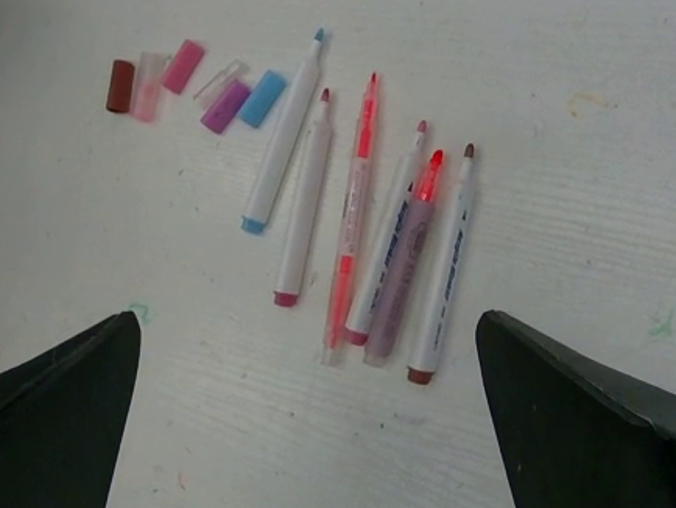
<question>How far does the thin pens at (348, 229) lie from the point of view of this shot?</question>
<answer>around 30.0 centimetres</answer>
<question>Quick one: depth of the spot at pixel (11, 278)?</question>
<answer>around 37.7 centimetres</answer>
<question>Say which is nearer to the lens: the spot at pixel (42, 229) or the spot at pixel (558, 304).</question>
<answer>the spot at pixel (558, 304)</answer>
